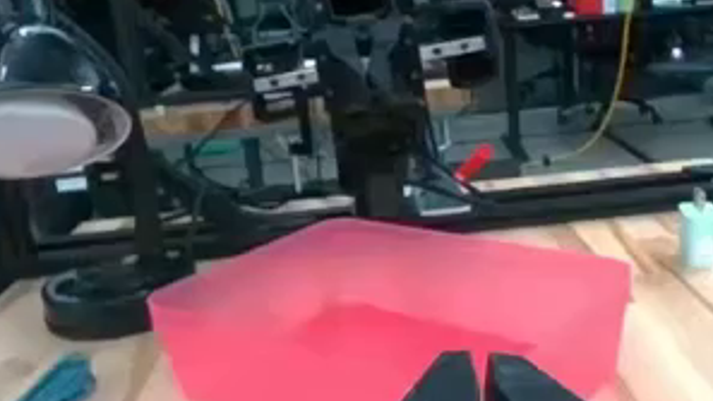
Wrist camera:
If I'm looking through this camera, how far away is point [334, 274] in inches? Format: JSON

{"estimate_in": 24.3}

How much greater is the camera distance to point [435, 70] than to point [222, 392] in inches? Format: JSON

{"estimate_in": 4.3}

What's the camera's distance to point [546, 306] in inches? Format: JSON

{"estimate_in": 19.9}

What depth would a depth sensor at the camera report for point [392, 346] in inches? Format: JSON

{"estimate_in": 21.1}

Point [392, 346] and point [116, 111]: distance in inches? Format: JSON

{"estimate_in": 9.3}

Tell me how far it is between point [435, 70] and point [334, 274]. I need it in inches. Format: JSON

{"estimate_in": 6.9}

